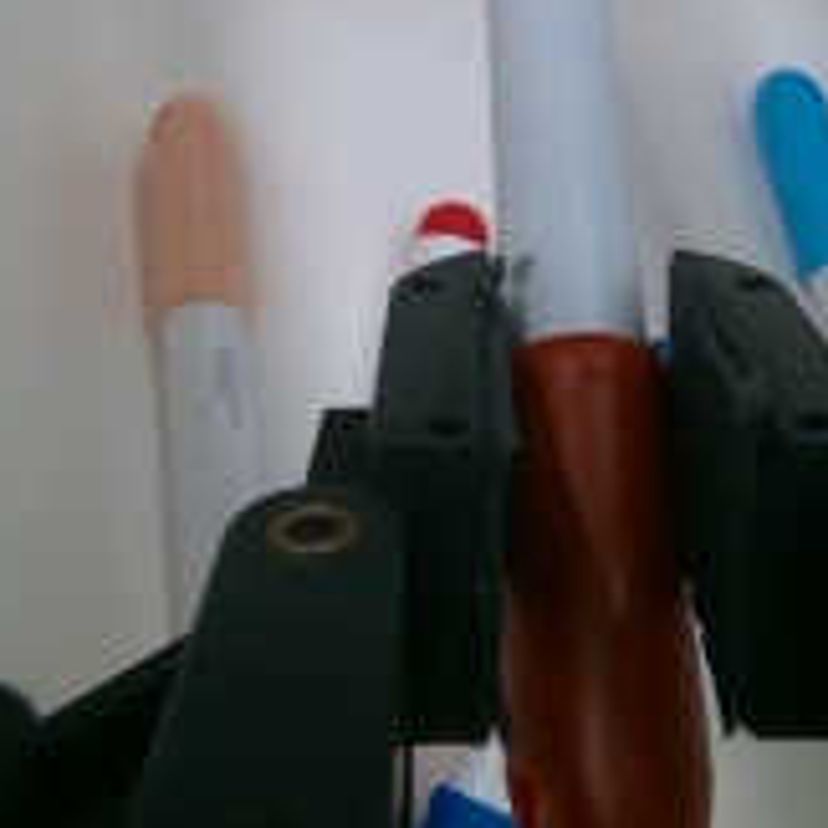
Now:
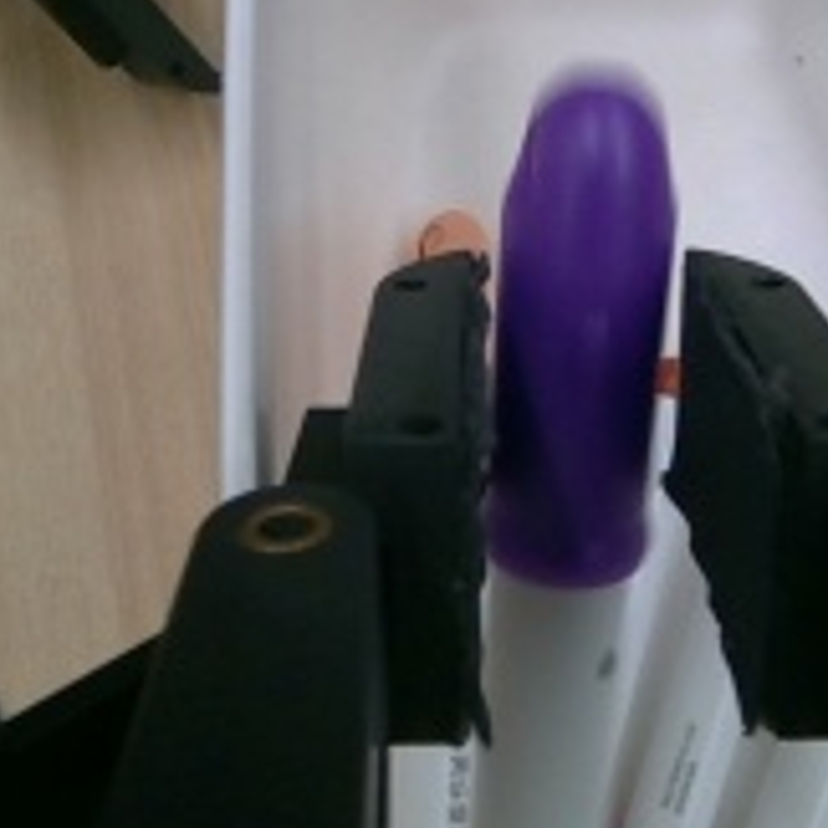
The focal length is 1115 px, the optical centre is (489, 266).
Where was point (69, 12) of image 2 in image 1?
moved
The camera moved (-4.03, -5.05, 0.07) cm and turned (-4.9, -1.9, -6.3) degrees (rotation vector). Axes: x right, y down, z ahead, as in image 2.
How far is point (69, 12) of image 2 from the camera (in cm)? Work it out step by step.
Same point in image 1: it moved, so can't triangulate
Depth ≈ 21.0 cm
